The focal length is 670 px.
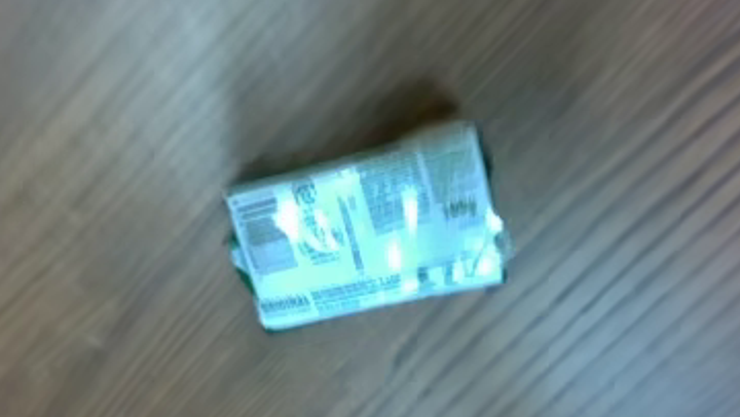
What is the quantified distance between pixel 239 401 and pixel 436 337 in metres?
0.089

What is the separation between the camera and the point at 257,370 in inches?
11.04

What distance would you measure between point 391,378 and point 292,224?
9.1cm

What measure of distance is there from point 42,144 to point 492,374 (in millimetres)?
207

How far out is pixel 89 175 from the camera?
252mm

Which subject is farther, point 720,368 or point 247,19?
point 720,368

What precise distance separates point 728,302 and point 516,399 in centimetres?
9.1

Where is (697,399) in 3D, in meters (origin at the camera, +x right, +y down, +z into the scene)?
(0.136, 0.080, 0.296)

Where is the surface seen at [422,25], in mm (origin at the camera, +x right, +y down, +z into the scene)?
(18, -66, 247)

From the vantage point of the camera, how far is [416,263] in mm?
241

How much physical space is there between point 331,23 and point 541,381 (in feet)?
0.558

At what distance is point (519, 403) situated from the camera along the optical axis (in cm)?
29.2

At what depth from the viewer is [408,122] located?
25.6cm

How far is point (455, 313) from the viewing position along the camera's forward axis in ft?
0.914

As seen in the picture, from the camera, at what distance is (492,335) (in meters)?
0.283

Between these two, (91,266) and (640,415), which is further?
(640,415)

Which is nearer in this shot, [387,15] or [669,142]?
[387,15]

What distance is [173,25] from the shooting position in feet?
0.787

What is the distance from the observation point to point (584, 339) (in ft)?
0.938

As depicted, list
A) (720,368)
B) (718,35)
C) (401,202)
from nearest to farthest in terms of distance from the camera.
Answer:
(401,202), (718,35), (720,368)

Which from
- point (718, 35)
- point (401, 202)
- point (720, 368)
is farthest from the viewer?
point (720, 368)

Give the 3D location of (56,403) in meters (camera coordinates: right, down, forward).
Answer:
(-0.139, 0.087, 0.278)

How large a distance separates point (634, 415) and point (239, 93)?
21.3cm
